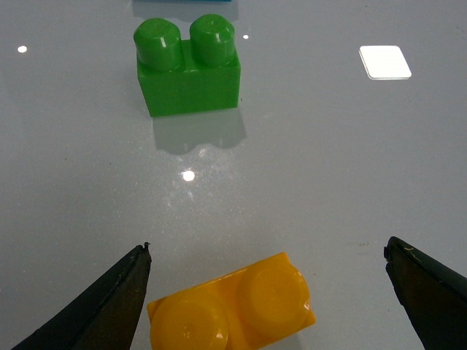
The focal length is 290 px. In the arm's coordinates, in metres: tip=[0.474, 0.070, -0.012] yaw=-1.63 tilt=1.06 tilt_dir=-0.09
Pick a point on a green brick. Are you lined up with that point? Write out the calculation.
Green brick: pixel (187, 65)
Going straight down, the gripper lands at: (251, 257)
Offset right in the image: about -0.036 m
Offset up in the image: about 0.115 m
Image right, in the arm's axes = (cos(yaw), sin(yaw)) = (cos(-1.63), sin(-1.63)) = (-0.059, -0.998)
Image up, in the arm's axes = (-sin(yaw), cos(yaw)) = (0.998, -0.059)
Move = offset right * image right + offset up * image up = -0.036 * (-0.059, -0.998) + 0.115 * (0.998, -0.059) = (0.117, 0.029) m
New position = tip + move = (0.474, 0.070) + (0.117, 0.029) = (0.591, 0.099) m
Length of the move = sqrt(0.117^2 + 0.029^2) = 0.121 m
Lined up (within 0.02 m)? 0.121 >= 0.02, so no
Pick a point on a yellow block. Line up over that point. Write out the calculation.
Yellow block: pixel (233, 307)
Going straight down, the gripper lands at: (251, 257)
Offset right in the image: about -0.007 m
Offset up in the image: about -0.019 m
Image right, in the arm's axes = (cos(yaw), sin(yaw)) = (cos(-1.63), sin(-1.63)) = (-0.059, -0.998)
Image up, in the arm's axes = (-sin(yaw), cos(yaw)) = (0.998, -0.059)
Move = offset right * image right + offset up * image up = -0.007 * (-0.059, -0.998) + (-0.019) * (0.998, -0.059) = (-0.019, 0.008) m
New position = tip + move = (0.474, 0.070) + (-0.019, 0.008) = (0.455, 0.078) m
Length of the move = sqrt((-0.019)^2 + 0.008^2) = 0.021 m
Lined up to begin with (within 0.02 m)? 0.021 >= 0.02, so no
